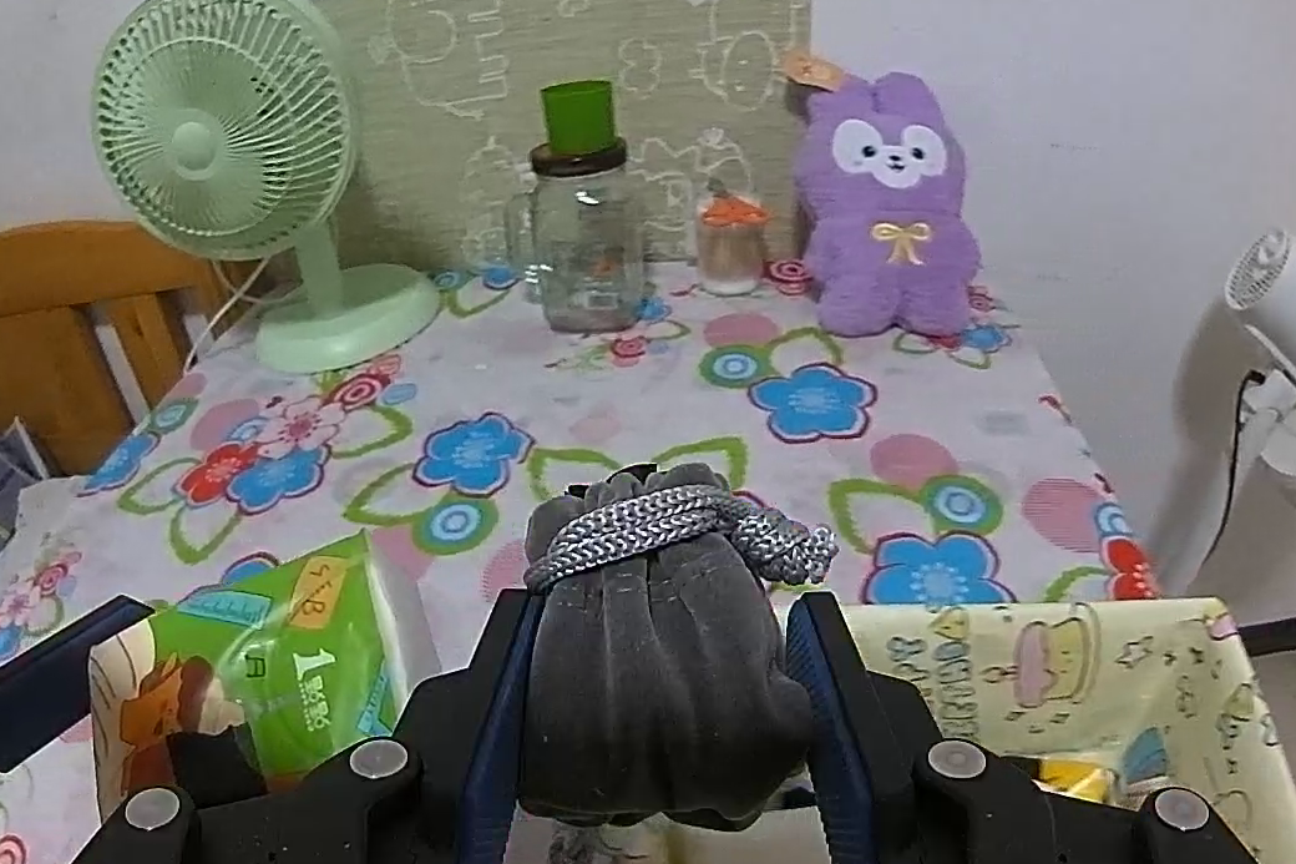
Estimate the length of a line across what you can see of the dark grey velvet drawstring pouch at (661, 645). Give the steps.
Real size ~ 3.5 cm
Edges: (537, 640), (786, 651)
Size in pixels = sqrt((786 - 537)**2 + (651 - 640)**2) = 249 px
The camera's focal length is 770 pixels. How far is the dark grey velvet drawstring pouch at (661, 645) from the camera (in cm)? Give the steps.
Distance from the camera = focal length * real size / size in pixels = 770 * 3.5 / 249 = 10.8 cm
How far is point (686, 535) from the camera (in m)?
0.11
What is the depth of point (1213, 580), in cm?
94.1
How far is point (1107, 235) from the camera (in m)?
0.65
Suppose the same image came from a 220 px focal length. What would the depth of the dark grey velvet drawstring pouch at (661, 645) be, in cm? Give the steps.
Distance from the camera = focal length * real size / size in pixels = 220 * 3.5 / 249 = 3.1 cm
